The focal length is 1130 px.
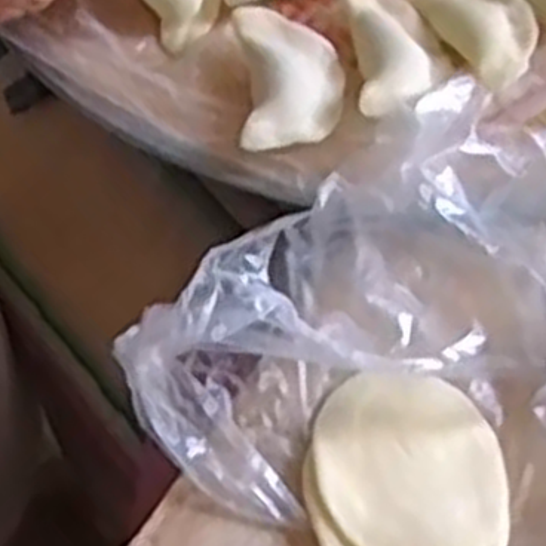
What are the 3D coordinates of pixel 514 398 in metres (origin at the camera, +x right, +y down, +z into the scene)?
(0.070, 0.036, 0.346)

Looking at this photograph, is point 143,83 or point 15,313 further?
point 15,313

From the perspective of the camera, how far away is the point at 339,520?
1.050 feet

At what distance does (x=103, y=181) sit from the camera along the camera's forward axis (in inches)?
18.73

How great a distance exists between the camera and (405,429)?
1.092 ft

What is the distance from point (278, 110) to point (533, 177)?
81 mm

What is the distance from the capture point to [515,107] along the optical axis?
0.389 m

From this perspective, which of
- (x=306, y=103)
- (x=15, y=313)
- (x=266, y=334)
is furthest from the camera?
(x=15, y=313)

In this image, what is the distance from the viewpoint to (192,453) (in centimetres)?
32.0

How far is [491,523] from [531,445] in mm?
29

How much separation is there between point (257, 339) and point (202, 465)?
0.041m

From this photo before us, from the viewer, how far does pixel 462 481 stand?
32.8 cm

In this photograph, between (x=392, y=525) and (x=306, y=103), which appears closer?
(x=392, y=525)

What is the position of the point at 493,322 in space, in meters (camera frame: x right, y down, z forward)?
(0.067, 0.015, 0.359)

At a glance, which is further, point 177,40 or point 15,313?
point 15,313

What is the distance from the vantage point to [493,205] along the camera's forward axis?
1.152 ft

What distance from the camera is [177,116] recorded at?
14.64 inches

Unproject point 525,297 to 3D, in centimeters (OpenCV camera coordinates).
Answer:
(7.7, 0.7, 35.7)

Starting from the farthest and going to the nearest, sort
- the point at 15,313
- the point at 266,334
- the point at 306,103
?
the point at 15,313 → the point at 306,103 → the point at 266,334

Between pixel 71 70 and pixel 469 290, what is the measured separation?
150 millimetres

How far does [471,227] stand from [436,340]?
34mm

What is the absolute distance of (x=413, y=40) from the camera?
0.382 metres

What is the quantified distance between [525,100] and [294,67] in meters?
0.082
